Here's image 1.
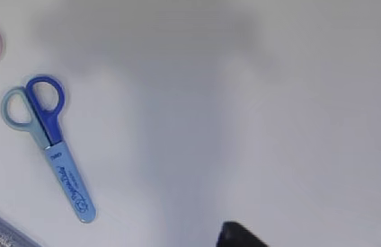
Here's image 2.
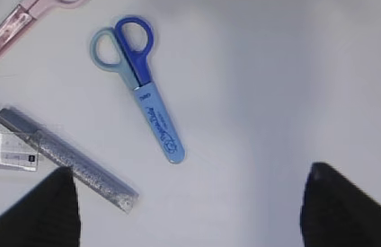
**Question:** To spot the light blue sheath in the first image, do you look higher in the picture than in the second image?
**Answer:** no

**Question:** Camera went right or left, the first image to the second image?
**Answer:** left

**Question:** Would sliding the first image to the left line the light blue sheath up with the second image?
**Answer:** no

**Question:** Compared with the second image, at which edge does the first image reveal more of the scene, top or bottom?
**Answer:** top

